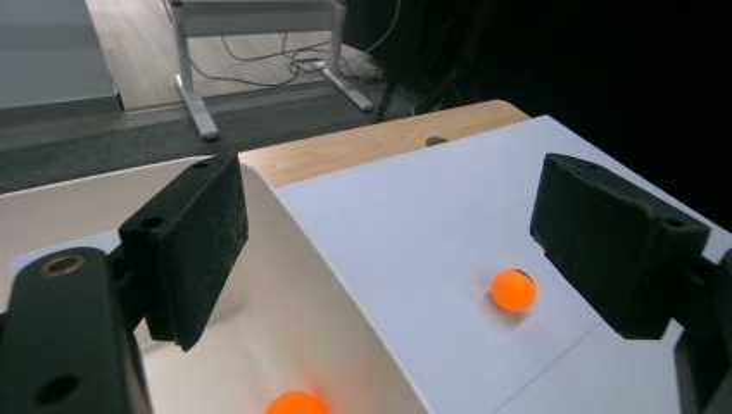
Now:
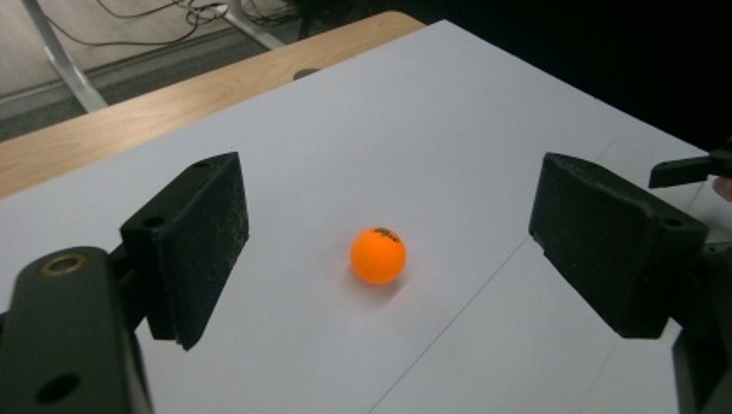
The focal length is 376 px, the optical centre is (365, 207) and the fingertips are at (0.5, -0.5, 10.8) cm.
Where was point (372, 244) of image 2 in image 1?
[512, 280]
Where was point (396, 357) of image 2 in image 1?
[525, 367]
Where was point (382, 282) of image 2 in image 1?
[516, 309]
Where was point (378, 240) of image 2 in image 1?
[518, 277]
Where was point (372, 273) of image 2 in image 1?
[511, 301]
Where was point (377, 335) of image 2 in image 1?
[510, 348]
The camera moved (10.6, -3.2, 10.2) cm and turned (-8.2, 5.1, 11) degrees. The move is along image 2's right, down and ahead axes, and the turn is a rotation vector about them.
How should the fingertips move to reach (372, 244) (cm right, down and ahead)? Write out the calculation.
Match in image 1: (512, 280)
Lens distortion: small
With the camera's turn undone = (512, 280) rotated by (8.2, -5.1, -11) degrees = (479, 199)
Shift in x = 479 - 372 = 107 px
Pixels from centre = 479 - 365 = 114 px
Depth = (focal length * move right - pixels from centre * move ahead) / shift = (376 * 10.6 - 114 * 10.2) / 107 = (3985.6 - 1162.8) / 107 = 2822.8 / 107 = 26.4 cm
Right of the camera = (x - centre x) * depth / focal length = (372 - 365) * 26.4 / 376 = 0.5 cm
Down from the camera = (y - centre y) * depth / focal length = (244 - 207) * 26.4 / 376 = 2.6 cm
Offset = (right, down, depth) - fingertips = (0.5, 2.6, 26.4) - (0.5, -0.5, 10.8) = (0.0, 3.1, 15.6) cm
Between the fingers? no
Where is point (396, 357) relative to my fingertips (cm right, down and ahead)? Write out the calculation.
Match in image 1: (525, 367)
Lens distortion: small
With the camera's turn undone = (525, 367) rotated by (8.2, -5.1, -11) degrees = (501, 275)
Shift in x = 501 - 396 = 105 px
Pixels from centre = 501 - 365 = 136 px
Depth = (focal length * move right - pixels from centre * move ahead) / shift = (376 * 10.6 - 136 * 10.2) / 105 = (3985.6 - 1387.2) / 105 = 2598.4 / 105 = 24.7 cm
Right of the camera = (x - centre x) * depth / focal length = (396 - 365) * 24.7 / 376 = 2.0 cm
Down from the camera = (y - centre y) * depth / focal length = (357 - 207) * 24.7 / 376 = 9.9 cm
Offset = (right, down, depth) - fingertips = (2.0, 9.9, 24.7) - (0.5, -0.5, 10.8) = (1.5, 10.4, 13.9) cm
Between the fingers? no
